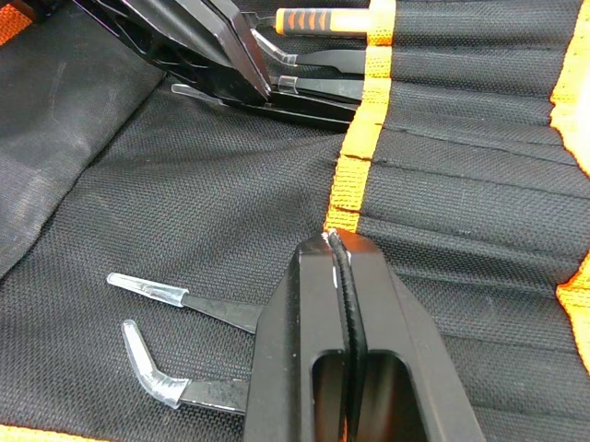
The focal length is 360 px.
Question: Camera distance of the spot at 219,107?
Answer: Looking through the camera, the spot at 219,107 is about 13.9 centimetres away.

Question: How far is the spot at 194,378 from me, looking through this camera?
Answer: The camera is separated from the spot at 194,378 by 8.8 centimetres.

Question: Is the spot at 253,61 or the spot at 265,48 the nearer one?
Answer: Between the spot at 253,61 and the spot at 265,48, the one that comes first in depth is the spot at 253,61.

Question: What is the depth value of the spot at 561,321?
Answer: The distance from the camera to the spot at 561,321 comes out to 9.0 centimetres.

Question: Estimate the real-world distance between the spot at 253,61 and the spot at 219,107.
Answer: As the crow flies, the spot at 253,61 to the spot at 219,107 is 2.2 centimetres.

